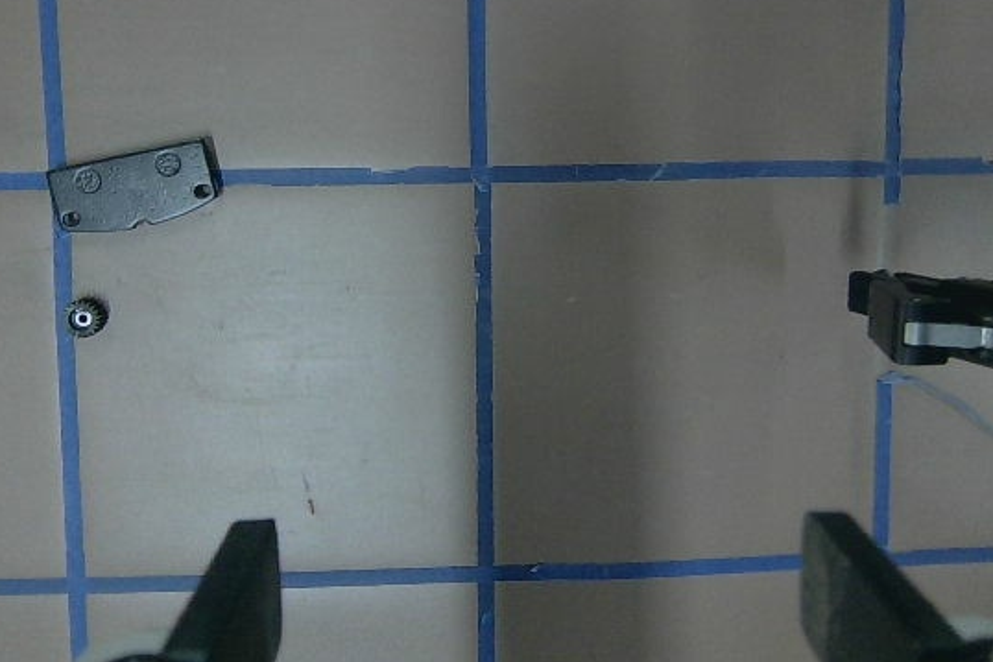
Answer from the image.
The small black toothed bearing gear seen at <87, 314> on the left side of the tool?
yes

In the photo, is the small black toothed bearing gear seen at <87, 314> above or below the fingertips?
above

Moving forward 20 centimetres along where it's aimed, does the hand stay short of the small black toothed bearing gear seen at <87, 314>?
yes

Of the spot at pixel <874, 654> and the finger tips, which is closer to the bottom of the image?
the spot at pixel <874, 654>

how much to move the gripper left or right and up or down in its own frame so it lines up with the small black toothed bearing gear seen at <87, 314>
23.0 centimetres left, 2.9 centimetres down

